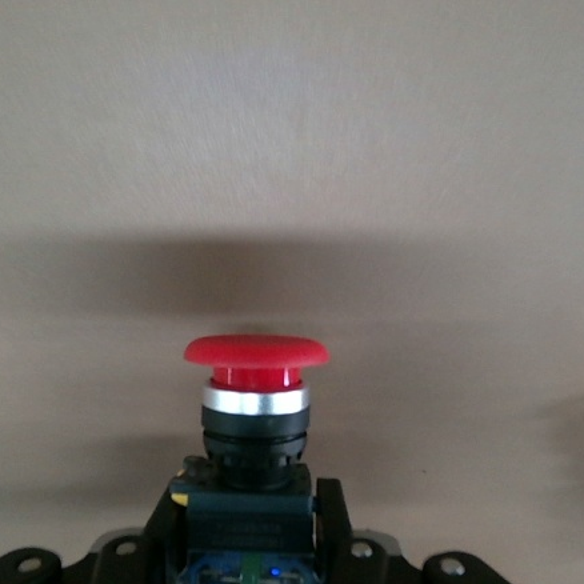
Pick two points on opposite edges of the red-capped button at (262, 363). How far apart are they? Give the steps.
Actual span ≈ 3.5 cm
Opposite edges: (196, 363), (323, 363)
Span in pixels = 323 − 196 = 127 px
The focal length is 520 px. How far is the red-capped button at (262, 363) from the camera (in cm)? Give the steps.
Depth = focal length × actual span ÷ span in pixels = 520 × 3.5 ÷ 127 = 14.3 cm
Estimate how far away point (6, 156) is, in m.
0.174
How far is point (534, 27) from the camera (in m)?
0.177
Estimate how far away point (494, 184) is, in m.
0.189
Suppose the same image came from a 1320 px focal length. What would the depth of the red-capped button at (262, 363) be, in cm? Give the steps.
Depth = focal length × actual span ÷ span in pixels = 1320 × 3.5 ÷ 127 = 36.4 cm
